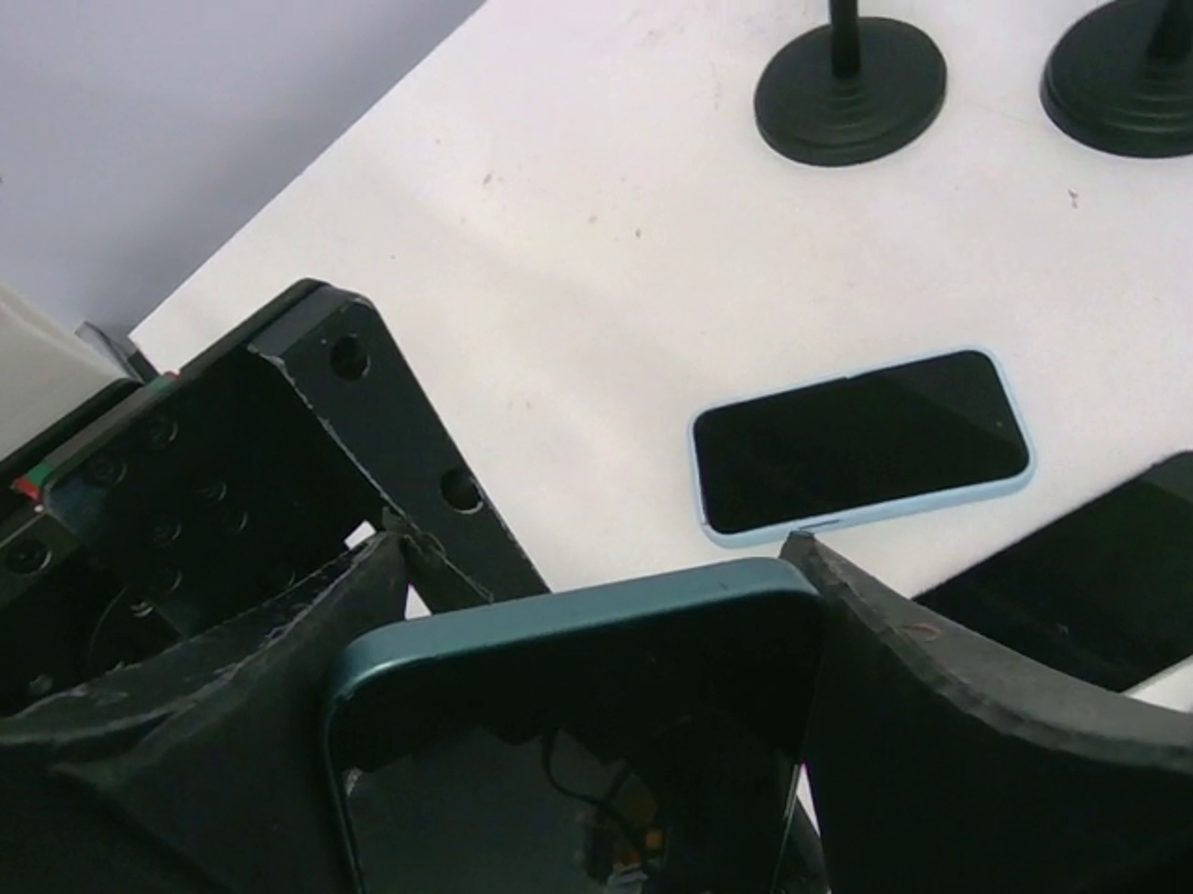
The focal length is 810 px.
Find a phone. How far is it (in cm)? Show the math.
Position in the image: (888, 442)
Opposite edges: (695, 480), (1016, 415)
Apparent size = √((1016 − 695)² + (480 − 415)²) = 328 px
True size ≈ 15.1 cm
Distance from the camera = focal length × true size / apparent size = 810 × 15.1 / 328 = 37.3 cm
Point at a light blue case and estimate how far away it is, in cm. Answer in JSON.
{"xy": [964, 494], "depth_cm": 36.0}
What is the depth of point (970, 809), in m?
0.08
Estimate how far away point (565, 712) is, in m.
0.11
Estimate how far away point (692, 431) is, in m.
0.42
